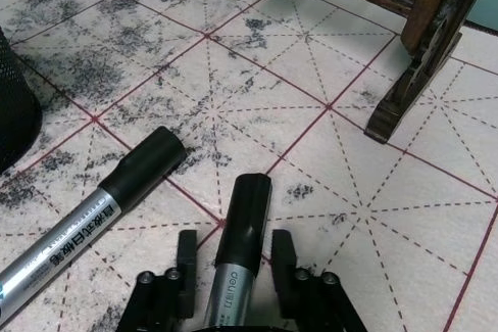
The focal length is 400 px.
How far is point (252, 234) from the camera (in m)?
0.174
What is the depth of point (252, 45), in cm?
28.2
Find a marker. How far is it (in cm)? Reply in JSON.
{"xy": [140, 171], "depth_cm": 19.7}
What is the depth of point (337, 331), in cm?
11.4
